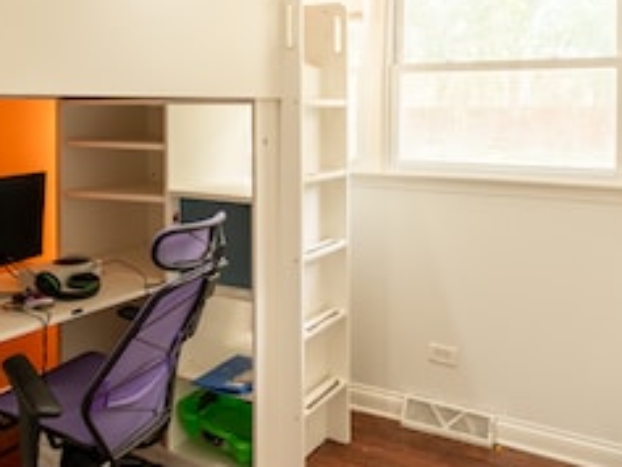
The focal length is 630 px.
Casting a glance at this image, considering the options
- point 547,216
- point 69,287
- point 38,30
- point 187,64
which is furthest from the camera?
point 547,216

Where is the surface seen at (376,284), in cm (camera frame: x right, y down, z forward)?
(31, 22, 325)

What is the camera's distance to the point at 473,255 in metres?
3.01

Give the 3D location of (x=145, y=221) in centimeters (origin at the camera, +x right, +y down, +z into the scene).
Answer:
(-86, -8, 320)

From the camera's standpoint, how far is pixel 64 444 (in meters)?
2.11

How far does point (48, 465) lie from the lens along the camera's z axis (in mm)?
2262

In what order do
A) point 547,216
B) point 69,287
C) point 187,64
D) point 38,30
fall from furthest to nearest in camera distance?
1. point 547,216
2. point 69,287
3. point 187,64
4. point 38,30

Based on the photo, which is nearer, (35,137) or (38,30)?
(38,30)

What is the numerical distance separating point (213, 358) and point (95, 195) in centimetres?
91

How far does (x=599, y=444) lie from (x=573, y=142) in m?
1.28

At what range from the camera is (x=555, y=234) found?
9.34ft

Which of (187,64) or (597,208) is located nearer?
(187,64)

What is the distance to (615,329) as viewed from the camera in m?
2.82

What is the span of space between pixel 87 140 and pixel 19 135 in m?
0.54

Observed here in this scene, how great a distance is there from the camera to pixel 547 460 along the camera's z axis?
9.87ft

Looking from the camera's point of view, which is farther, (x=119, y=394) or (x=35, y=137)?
(x=35, y=137)

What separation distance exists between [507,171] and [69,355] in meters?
2.22

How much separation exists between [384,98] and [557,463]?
5.85ft

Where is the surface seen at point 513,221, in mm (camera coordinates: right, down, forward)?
(899, -82, 2917)

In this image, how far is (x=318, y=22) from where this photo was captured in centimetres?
281

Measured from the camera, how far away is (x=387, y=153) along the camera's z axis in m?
3.14

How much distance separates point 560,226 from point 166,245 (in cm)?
171

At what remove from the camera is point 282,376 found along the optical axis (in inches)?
105
